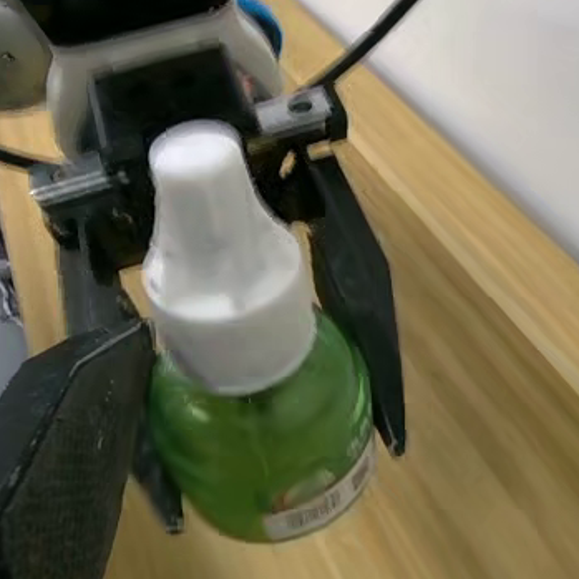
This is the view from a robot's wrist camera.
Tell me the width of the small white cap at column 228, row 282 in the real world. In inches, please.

about 1.0 inches

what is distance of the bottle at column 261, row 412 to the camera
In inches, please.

about 4.3 inches

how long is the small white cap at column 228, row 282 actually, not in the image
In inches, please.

about 1.7 inches

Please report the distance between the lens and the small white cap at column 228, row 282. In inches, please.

about 3.8 inches

